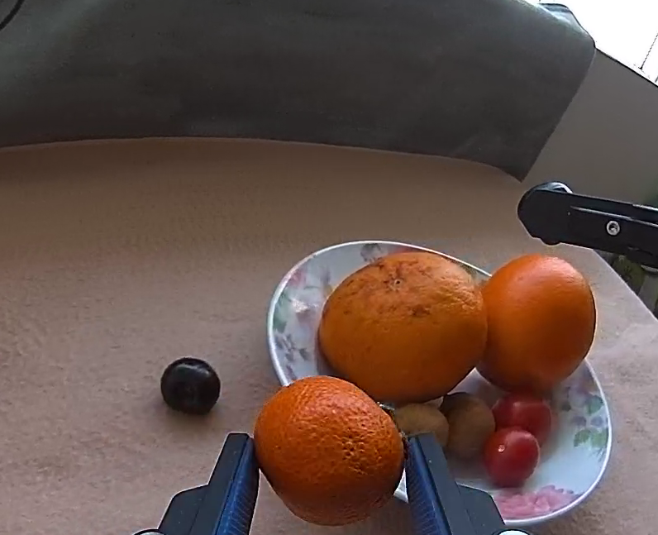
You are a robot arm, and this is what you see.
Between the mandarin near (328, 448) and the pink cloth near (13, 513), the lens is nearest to the mandarin.
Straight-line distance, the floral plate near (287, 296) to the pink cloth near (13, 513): 15.0 cm.
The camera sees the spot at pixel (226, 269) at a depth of 27.9 cm.
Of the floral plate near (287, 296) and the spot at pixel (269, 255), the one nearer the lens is the floral plate near (287, 296).
